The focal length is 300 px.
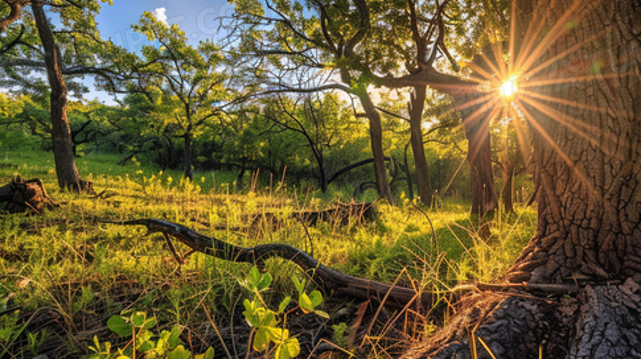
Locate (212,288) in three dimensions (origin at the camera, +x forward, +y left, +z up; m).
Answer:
(2.19, 0.73, -0.75)

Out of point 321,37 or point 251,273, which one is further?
point 321,37

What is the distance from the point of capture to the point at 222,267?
243 cm

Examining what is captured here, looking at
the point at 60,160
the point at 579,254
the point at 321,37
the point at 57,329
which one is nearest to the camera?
the point at 579,254

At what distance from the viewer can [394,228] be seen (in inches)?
168

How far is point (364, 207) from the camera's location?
4.80m

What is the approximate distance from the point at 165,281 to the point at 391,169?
22.6 m

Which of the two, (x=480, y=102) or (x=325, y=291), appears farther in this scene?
(x=480, y=102)

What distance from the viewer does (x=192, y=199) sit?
565cm

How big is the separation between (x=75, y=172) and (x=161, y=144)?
1875cm

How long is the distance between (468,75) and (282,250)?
4.63 meters

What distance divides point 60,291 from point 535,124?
3318 millimetres

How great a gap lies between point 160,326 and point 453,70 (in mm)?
9570

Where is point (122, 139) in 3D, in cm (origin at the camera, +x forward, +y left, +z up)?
(3006, 1854, 399)

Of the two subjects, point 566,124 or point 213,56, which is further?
point 213,56

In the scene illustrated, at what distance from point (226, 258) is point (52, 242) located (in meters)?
2.19

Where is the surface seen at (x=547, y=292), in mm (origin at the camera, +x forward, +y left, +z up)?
(1454, -1167, -568)

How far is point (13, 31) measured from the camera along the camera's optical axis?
13.2 metres

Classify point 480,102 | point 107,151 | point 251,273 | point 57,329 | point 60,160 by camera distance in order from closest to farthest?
1. point 251,273
2. point 57,329
3. point 480,102
4. point 60,160
5. point 107,151

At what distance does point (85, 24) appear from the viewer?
10.4 metres

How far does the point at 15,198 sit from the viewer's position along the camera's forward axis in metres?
4.35

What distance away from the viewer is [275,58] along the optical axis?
920cm

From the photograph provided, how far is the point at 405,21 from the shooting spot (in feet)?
24.0
